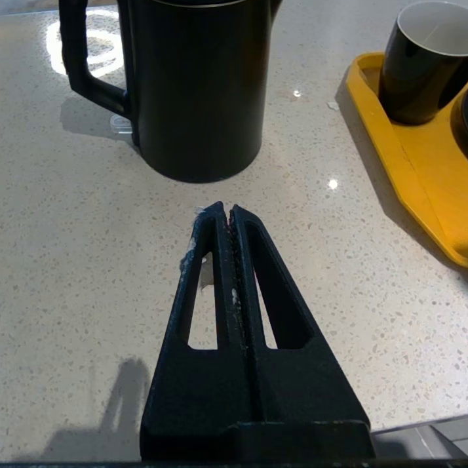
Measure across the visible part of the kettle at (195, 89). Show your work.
Actual size ≈ 18.1 cm
Opposite edges: (72, 89), (265, 89)
Size in pixels = 265 − 72 = 193 px
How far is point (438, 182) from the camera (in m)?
0.44
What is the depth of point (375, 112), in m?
0.46
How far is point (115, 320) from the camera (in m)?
0.36
